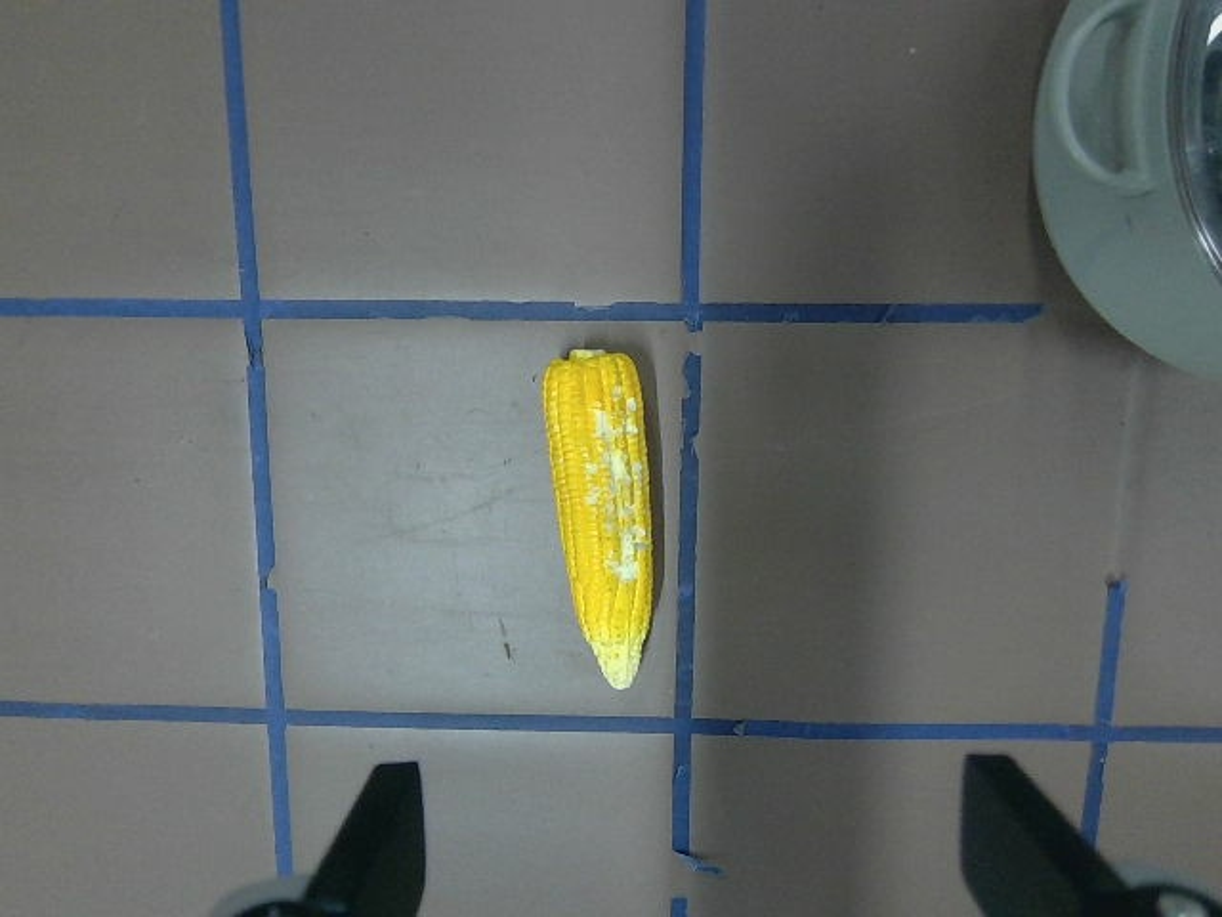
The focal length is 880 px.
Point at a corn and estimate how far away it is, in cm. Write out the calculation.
Location: (592, 390)
Edge pixels: (587, 350), (624, 687)
Apparent size = √((624 - 587)² + (687 - 350)²) = 339 px
Real size ≈ 18.7 cm
Depth = focal length × real size / apparent size = 880 × 18.7 / 339 = 48.5 cm
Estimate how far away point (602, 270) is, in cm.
47.2
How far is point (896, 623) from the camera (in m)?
0.50
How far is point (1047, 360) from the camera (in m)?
0.47
